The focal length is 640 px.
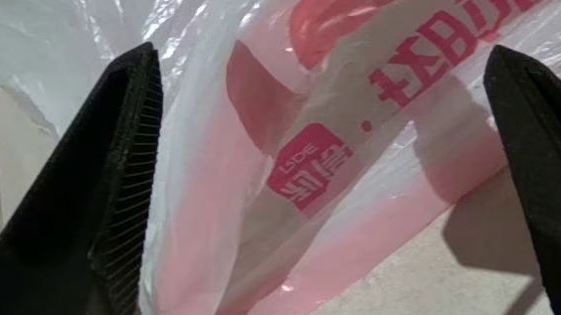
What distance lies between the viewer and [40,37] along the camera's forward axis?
1.003 ft

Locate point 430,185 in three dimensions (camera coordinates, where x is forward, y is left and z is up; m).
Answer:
(0.247, -0.057, -0.010)

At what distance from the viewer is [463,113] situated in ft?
0.77

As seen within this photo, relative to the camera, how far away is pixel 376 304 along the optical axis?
27.2 cm

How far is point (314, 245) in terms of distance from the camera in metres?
0.27

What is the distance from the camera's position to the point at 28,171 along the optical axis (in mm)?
372

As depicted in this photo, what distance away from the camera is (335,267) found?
0.27 meters

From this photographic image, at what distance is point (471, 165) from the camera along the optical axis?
0.782ft

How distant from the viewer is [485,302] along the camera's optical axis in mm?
251

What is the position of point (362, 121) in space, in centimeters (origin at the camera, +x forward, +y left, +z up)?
(24.6, -3.1, 1.4)

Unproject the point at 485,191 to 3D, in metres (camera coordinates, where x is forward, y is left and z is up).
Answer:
(0.246, -0.078, -0.012)

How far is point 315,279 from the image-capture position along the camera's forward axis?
27.5 centimetres

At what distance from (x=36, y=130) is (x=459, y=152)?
24.4 cm
